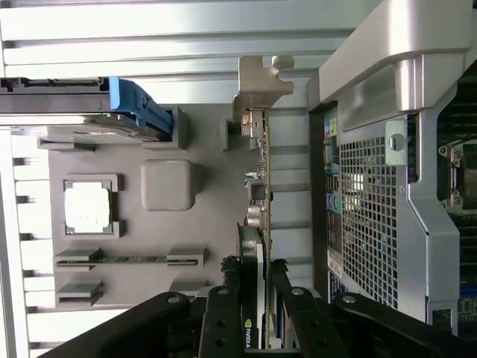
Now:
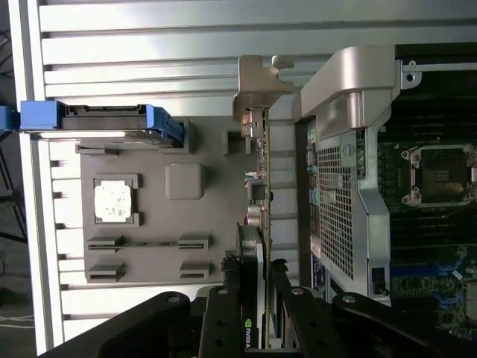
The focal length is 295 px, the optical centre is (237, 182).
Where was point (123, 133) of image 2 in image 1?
[81, 119]
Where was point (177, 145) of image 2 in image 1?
[164, 139]
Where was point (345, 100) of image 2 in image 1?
[392, 72]
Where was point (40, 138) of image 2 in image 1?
out of view
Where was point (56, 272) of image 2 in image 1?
[21, 292]
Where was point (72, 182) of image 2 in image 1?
[40, 184]
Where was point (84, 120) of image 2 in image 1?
[23, 99]
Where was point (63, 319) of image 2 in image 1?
[30, 348]
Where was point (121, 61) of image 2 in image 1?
[98, 37]
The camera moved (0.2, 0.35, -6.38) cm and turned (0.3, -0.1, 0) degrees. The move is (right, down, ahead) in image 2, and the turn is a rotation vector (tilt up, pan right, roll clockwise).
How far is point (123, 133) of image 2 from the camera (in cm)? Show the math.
Same point in image 1: (81, 119)
Lens distortion: small
With the camera's turn undone = (81, 119) rotated by (-0.3, 0.1, 0) degrees = (82, 121)
Parallax in x = 82 - 123 = -41 px
Pixels from centre = 82 - 237 = -155 px
Depth = (focal length * move right - pixels from centre * move ahead) / parallax = (295 * 0.2 - (-155) * (-6.38)) / (-41) = (59 - 988.9) / (-41) = -929.9 / (-41) = 22.7 cm
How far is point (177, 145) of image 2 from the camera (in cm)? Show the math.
Same point in image 1: (164, 139)
Lens distortion: small
With the camera's turn undone = (164, 139) rotated by (-0.3, 0.1, 0) degrees = (165, 141)
Parallax in x = 165 - 177 = -12 px
Pixels from centre = 165 - 237 = -72 px
Depth = (focal length * move right - pixels from centre * move ahead) / parallax = (295 * 0.2 - (-72) * (-6.38)) / (-12) = (59 - 459.36) / (-12) = -400.36 / (-12) = 33.4 cm
